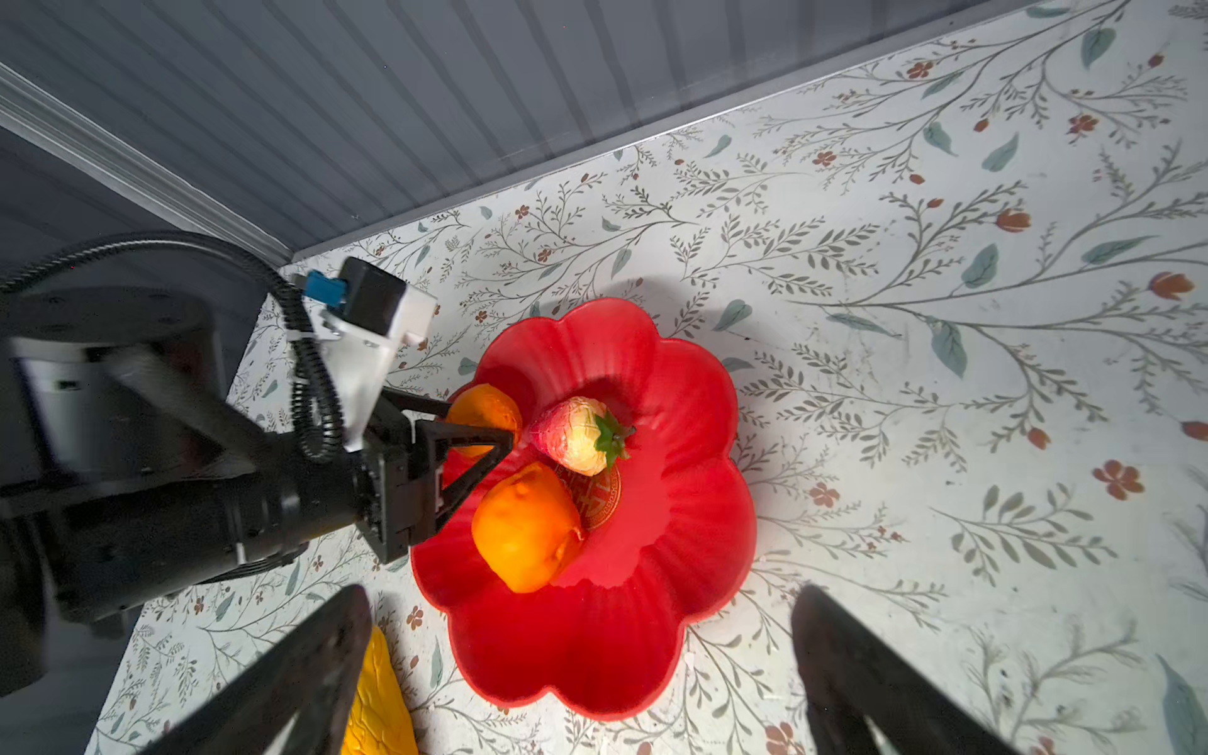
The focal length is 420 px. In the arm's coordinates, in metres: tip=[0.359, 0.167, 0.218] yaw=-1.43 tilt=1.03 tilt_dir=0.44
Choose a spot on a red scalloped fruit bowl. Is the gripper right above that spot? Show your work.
Red scalloped fruit bowl: pixel (585, 640)
Where the gripper would land: (710, 608)
Offset right in the picture ~ -0.085 m
Offset up in the picture ~ -0.016 m
Picture right, in the arm's axes = (cos(yaw), sin(yaw)) = (cos(-1.43), sin(-1.43)) = (0.140, -0.990)
Picture up, in the arm's axes = (-sin(yaw), cos(yaw)) = (0.990, 0.140)
Move = offset right * picture right + offset up * picture up = -0.085 * (0.140, -0.990) + (-0.016) * (0.990, 0.140) = (-0.028, 0.082) m
Goal = tip + move = (0.359, 0.167) + (-0.028, 0.082) = (0.331, 0.249) m
Length of the move = sqrt((-0.028)**2 + 0.082**2) = 0.087 m
Lined up (within 0.02 m)? 0.087 >= 0.02, so no
